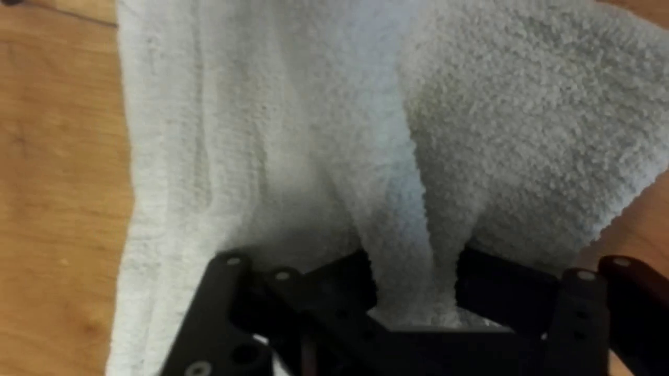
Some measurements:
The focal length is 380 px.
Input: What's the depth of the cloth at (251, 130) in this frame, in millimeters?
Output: 123
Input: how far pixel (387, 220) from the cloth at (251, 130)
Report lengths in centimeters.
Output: 5.3
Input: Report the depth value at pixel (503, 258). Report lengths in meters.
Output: 0.129
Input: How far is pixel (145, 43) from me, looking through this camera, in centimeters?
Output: 11.7
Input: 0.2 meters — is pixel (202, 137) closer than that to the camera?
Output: yes
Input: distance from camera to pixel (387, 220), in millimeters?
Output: 124
